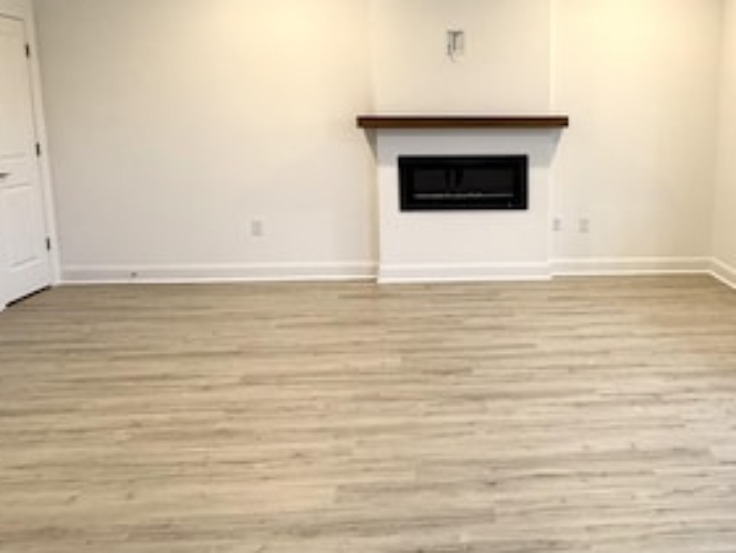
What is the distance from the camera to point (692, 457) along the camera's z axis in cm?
261

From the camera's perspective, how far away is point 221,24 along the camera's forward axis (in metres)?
5.71

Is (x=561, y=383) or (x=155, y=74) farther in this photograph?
(x=155, y=74)

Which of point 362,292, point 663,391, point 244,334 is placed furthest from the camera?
point 362,292

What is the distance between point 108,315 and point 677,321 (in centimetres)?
391

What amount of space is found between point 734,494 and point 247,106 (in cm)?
471

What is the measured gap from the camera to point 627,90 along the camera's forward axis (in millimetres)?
5324

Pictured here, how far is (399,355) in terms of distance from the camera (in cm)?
405

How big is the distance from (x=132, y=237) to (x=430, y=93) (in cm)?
271

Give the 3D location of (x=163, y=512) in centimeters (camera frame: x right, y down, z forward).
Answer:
(-67, 81, 270)

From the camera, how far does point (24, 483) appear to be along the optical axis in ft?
9.94

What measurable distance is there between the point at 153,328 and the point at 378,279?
5.75ft

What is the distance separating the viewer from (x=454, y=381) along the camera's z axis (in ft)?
11.8

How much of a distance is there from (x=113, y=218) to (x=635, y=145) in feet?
14.3

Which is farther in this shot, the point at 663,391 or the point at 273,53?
the point at 273,53

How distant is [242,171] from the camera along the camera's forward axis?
19.6 feet

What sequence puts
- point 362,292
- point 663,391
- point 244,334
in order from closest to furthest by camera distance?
point 663,391 → point 244,334 → point 362,292

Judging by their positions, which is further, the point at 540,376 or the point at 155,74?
the point at 155,74

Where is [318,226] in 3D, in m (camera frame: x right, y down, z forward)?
(-0.35, -0.44, 5.98)

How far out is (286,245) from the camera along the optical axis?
605 centimetres

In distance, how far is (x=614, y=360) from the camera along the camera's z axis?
3.70 m

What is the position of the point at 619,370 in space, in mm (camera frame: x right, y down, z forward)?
(1380, 512, 3542)

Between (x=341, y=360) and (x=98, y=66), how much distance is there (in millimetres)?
3404
